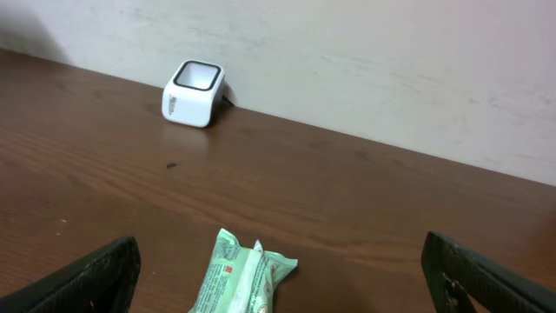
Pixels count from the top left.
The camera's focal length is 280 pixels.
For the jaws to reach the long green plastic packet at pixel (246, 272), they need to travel twenty-five millimetres left, one hundred sixteen millimetres down and one hundred two millimetres forward.
